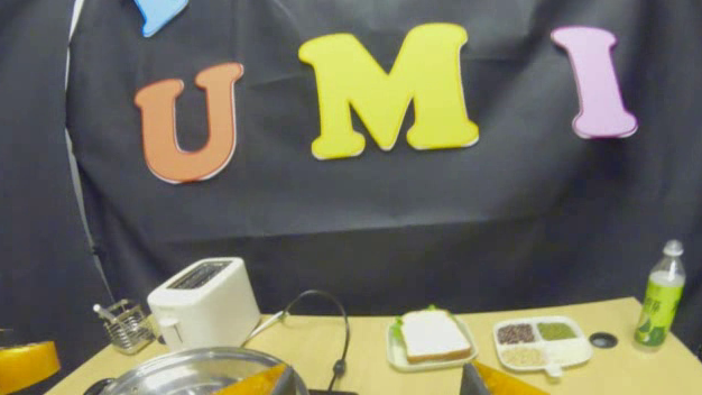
Camera-to-pixel (158, 311) range?
A. 85.2 cm B. 51.4 cm C. 141.4 cm D. 234.6 cm
Answer:
B
Camera-to-pixel (220, 212) range?
A. 48.3 cm B. 138.7 cm C. 81.9 cm
Answer:
C
Camera-to-pixel (518, 375) range?
A. 71.0 cm B. 113.3 cm C. 44.5 cm
Answer:
C
Camera-to-pixel (330, 101) range?
A. 77.6 cm B. 131.5 cm
Answer:
A
Camera-to-pixel (400, 241) range?
A. 154.0 cm B. 39.6 cm C. 20.1 cm D. 78.1 cm
Answer:
D
Camera-to-pixel (459, 288) range?
A. 48.3 cm B. 77.6 cm C. 18.7 cm D. 30.1 cm
Answer:
B
Pixel (369, 388) closer than 100 cm to the lens?
A. No B. Yes
Answer:
B
